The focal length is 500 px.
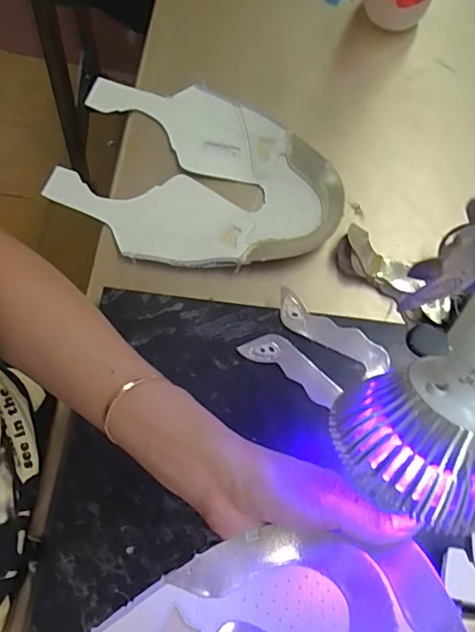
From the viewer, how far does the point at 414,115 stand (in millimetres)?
525

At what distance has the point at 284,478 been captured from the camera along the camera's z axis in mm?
266

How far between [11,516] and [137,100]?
0.376 metres

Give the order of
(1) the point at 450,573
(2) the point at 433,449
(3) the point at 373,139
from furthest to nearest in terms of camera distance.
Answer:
(3) the point at 373,139 > (1) the point at 450,573 > (2) the point at 433,449

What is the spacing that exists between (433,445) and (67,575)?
28.1cm

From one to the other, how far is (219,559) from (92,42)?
36.17 inches

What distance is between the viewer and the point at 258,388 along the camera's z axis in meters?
0.392

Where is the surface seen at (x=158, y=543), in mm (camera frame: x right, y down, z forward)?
(-58, 169, 353)

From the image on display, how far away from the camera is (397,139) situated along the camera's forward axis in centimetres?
51.8

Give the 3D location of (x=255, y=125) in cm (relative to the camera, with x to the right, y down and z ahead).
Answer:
(1.8, -17.2, 48.5)

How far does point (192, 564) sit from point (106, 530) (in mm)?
109

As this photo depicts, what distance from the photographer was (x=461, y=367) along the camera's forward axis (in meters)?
0.199

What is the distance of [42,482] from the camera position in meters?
0.386

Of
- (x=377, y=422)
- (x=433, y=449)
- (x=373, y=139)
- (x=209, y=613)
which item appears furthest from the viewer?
(x=373, y=139)

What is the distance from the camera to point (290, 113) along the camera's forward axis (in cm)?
51.1

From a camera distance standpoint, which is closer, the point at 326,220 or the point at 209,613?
the point at 209,613

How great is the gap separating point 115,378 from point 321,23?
1.486 feet

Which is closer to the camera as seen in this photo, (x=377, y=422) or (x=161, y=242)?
(x=377, y=422)

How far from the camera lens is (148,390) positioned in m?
0.292

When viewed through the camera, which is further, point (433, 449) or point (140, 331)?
point (140, 331)

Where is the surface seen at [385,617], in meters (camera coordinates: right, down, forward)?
(0.076, 0.155, 0.238)

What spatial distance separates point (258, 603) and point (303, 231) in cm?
30.4

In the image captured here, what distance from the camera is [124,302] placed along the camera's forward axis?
16.33 inches
